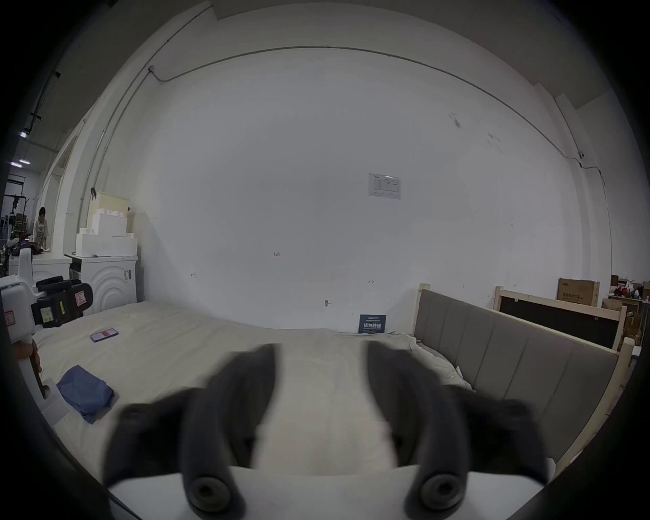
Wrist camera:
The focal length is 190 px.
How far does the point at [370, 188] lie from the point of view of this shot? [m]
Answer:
It's roughly 1.191 m from the lens.
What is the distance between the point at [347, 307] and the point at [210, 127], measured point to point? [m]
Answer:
My estimate is 1.797 m.
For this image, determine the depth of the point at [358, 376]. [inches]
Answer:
Depth: 25.5 in.
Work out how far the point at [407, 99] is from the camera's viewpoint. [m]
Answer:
I'd estimate 1.182 m.
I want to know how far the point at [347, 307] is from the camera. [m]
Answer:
1.198 m.
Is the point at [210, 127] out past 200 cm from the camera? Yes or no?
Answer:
no
